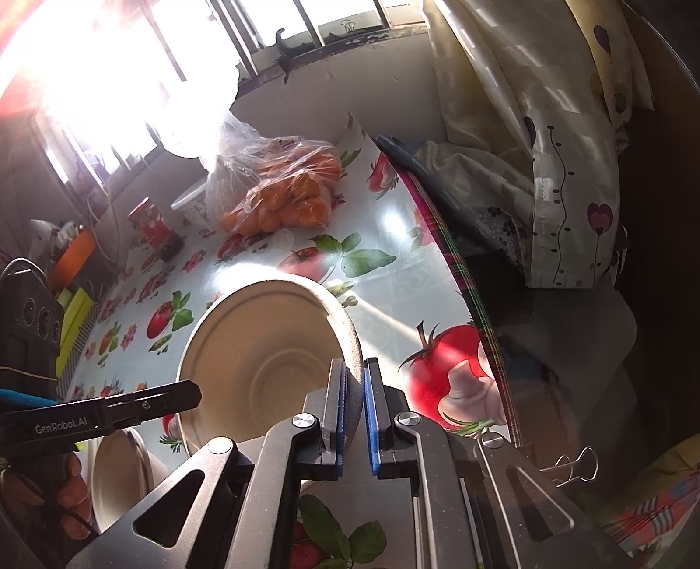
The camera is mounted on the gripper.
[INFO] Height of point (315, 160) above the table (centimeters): 6.1
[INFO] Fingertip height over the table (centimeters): 4.4
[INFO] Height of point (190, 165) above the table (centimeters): 12.2
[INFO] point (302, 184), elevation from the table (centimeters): 5.0
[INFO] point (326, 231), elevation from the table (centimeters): 0.0
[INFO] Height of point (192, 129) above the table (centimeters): 17.5
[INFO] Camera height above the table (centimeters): 15.9
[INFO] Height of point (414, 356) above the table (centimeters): 0.0
